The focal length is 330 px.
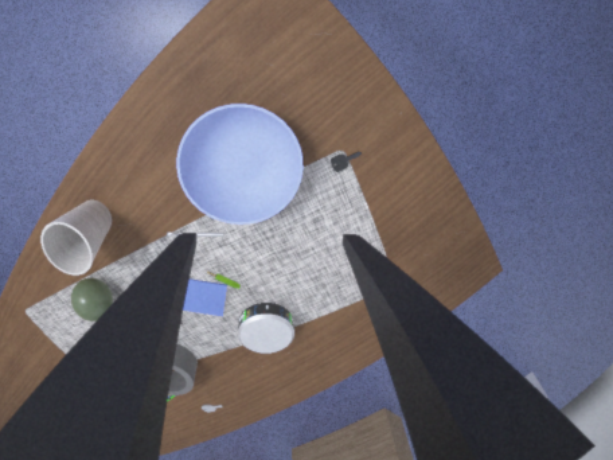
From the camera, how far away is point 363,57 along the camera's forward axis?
335mm

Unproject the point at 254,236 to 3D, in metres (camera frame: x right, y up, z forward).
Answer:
(-0.067, -0.008, 0.426)

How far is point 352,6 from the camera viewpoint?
837 millimetres

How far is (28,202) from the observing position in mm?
977

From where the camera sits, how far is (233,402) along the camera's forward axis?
61.0 centimetres

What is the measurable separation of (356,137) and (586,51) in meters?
1.505

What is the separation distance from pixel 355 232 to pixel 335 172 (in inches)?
3.53

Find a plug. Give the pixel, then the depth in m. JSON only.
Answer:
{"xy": [225, 280], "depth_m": 0.444}

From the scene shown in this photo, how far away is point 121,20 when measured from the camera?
75.3 centimetres

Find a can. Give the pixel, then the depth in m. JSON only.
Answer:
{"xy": [265, 327], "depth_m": 0.460}

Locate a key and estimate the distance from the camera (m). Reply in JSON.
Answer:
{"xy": [343, 160], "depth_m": 0.388}

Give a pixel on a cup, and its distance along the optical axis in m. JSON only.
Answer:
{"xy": [70, 244], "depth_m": 0.349}

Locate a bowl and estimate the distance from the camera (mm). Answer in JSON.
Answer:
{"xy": [239, 164], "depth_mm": 374}

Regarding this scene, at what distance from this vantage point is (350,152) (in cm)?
38.8

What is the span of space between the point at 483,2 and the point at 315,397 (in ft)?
6.603

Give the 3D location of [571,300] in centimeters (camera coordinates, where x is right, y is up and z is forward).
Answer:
(180.5, -48.3, 169.5)

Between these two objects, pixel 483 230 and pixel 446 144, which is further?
pixel 446 144

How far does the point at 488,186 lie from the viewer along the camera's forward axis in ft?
3.919

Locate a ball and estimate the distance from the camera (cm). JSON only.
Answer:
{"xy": [90, 299], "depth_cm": 38.1}

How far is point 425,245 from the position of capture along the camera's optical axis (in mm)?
469

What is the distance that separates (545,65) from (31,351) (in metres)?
1.881

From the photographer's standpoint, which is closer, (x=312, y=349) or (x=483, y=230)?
(x=483, y=230)

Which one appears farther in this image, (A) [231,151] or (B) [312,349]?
(B) [312,349]
